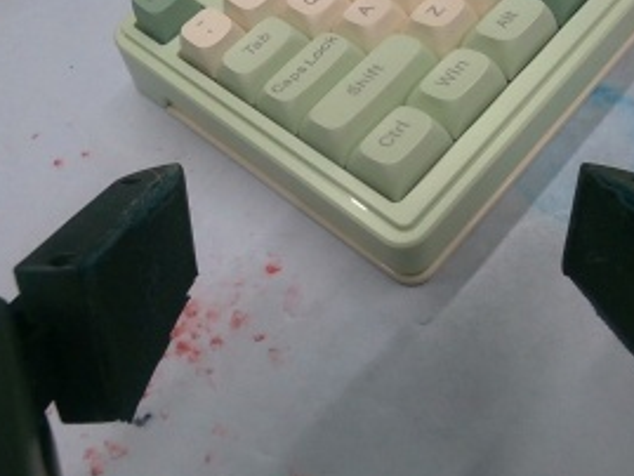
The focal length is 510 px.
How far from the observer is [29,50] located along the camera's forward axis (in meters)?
0.253

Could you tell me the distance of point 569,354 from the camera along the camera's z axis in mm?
116

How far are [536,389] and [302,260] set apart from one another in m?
0.071

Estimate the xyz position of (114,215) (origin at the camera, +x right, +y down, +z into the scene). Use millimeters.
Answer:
(-32, -4, 84)

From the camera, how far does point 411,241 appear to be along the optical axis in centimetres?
12.1

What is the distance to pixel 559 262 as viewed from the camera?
0.416 ft

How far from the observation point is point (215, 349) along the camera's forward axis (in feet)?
0.478

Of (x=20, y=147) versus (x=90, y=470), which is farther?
(x=20, y=147)

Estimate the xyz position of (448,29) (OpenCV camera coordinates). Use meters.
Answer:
(0.036, -0.057, 0.137)

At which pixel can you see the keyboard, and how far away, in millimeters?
(361, 76), 137 millimeters

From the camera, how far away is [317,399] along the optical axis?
0.130 meters

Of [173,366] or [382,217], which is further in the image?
[173,366]

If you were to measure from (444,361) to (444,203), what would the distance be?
0.128 ft

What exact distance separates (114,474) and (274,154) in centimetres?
9.4

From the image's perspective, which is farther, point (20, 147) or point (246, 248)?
point (20, 147)

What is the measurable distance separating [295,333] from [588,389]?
73 millimetres

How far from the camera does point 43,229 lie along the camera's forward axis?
0.623 ft

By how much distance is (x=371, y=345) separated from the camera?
0.133 metres
